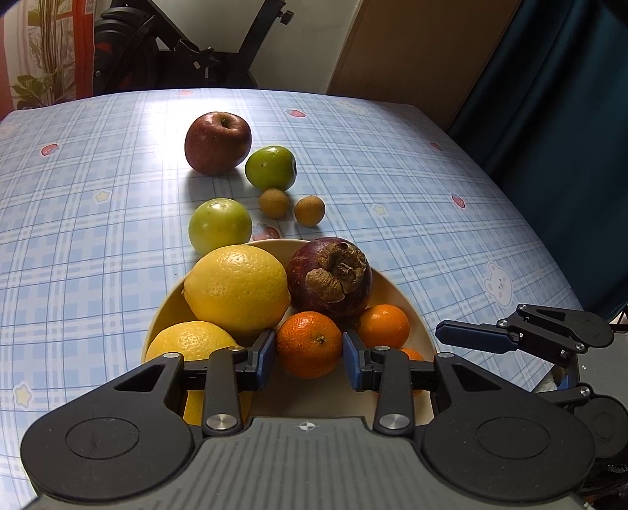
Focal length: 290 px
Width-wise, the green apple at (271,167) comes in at 47 mm.
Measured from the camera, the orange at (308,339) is 135 mm away.
